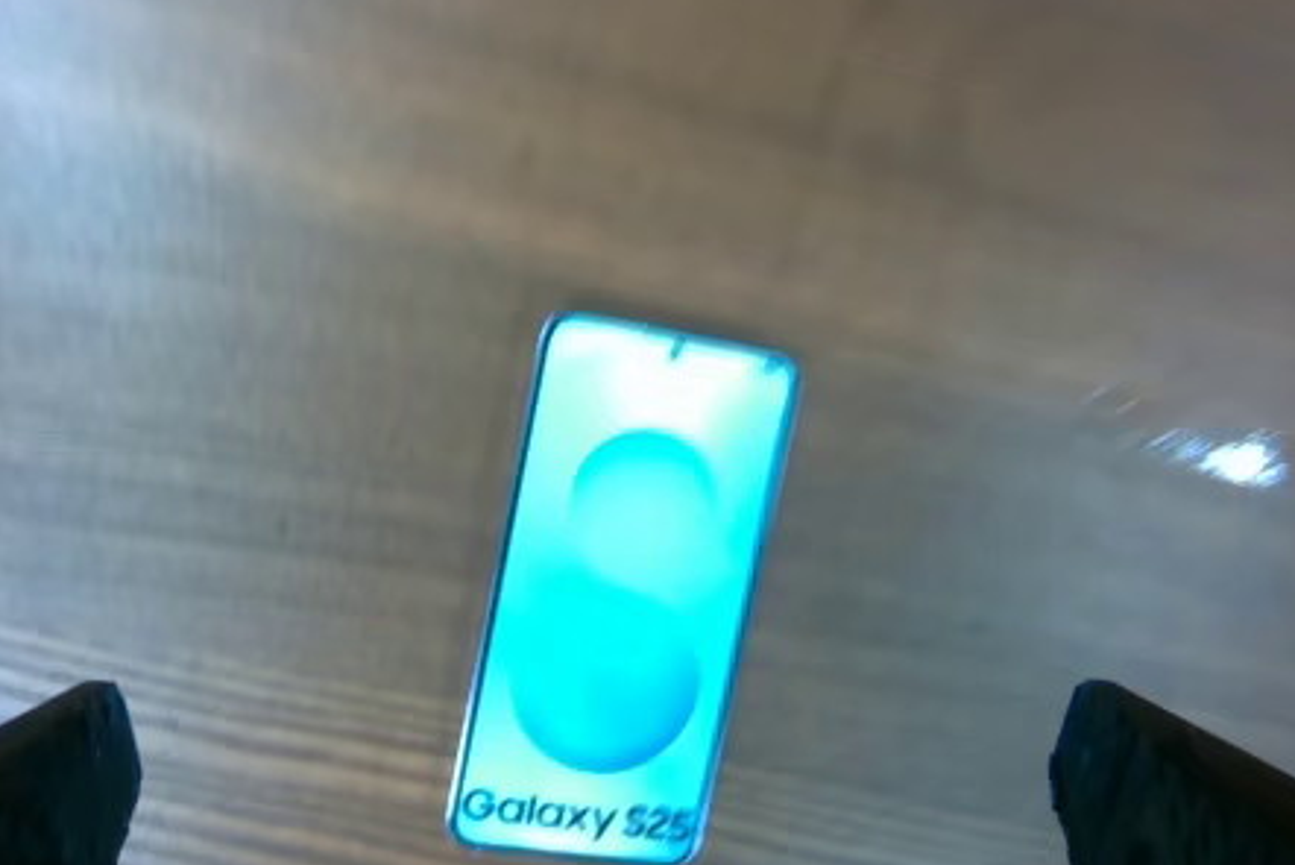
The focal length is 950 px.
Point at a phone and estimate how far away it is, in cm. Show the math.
Position in the image: (663, 406)
Edge pixels: (571, 854), (676, 334)
Span in the image = √((676 − 571)² + (854 − 334)²) = 530 px
Physical span ≈ 14.8 cm
Depth = focal length × physical span ÷ span in the image = 950 × 14.8 ÷ 530 = 26.5 cm
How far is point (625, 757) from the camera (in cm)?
26.5
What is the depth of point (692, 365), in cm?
26.0
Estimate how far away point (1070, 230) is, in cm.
28.7
